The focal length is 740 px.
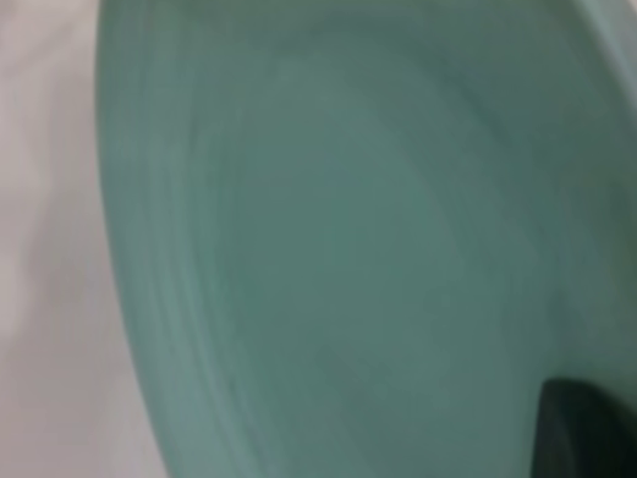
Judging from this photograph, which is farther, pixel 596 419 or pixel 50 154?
pixel 50 154

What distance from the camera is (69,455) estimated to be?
359mm

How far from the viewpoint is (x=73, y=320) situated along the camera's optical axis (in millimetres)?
388

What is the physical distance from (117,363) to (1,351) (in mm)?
60

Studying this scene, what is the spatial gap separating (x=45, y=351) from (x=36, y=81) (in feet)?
0.566

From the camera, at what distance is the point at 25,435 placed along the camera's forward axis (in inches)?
14.29

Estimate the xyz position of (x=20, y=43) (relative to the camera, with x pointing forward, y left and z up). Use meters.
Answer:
(0.467, 0.185, 0.121)

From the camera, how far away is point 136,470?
0.355m

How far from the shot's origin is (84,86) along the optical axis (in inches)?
17.81

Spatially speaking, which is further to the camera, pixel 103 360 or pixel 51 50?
pixel 51 50

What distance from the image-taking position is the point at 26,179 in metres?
0.425

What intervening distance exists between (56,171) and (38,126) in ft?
0.112

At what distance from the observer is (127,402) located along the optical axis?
0.369 meters

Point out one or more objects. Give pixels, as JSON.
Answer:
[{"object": "green plate", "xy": [349, 258]}]

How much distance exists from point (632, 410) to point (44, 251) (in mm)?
351

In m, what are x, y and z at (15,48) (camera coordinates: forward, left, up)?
(0.465, 0.187, 0.118)

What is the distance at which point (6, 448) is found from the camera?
1.183ft

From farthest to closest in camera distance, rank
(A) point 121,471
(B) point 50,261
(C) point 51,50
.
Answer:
(C) point 51,50, (B) point 50,261, (A) point 121,471
